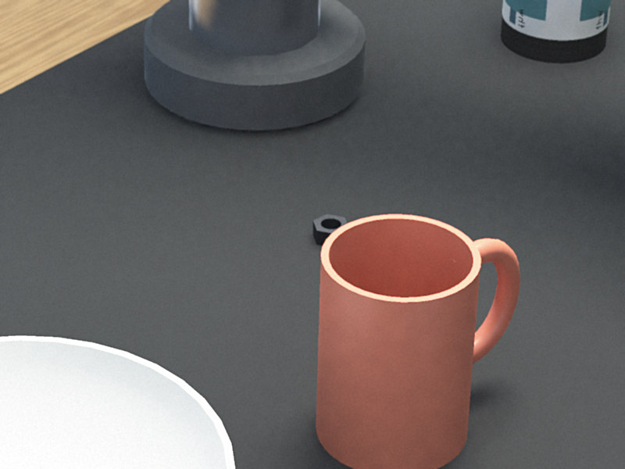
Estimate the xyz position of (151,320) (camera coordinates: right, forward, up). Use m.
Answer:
(-0.074, 0.947, -0.040)

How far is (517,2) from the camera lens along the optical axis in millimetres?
1166

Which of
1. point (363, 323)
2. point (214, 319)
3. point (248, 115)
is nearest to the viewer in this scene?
point (363, 323)

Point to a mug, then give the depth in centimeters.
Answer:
[404,344], 82.0 centimeters

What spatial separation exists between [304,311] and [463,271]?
0.408 ft

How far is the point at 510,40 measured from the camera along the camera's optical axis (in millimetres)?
1182

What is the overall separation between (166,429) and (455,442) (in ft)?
0.400

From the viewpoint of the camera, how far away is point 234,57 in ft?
3.592

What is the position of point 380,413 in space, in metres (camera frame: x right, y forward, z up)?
(0.028, 0.839, -0.073)

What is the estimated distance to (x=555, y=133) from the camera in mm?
1104

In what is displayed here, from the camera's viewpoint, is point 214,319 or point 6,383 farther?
point 214,319

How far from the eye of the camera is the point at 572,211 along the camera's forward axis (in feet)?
3.402

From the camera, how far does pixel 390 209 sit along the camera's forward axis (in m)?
1.034

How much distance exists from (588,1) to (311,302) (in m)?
0.297

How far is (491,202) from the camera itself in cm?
104.3

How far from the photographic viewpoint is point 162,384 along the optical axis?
848 millimetres

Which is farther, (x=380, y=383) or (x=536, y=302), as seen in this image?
(x=536, y=302)

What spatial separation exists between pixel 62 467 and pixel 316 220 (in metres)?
0.217
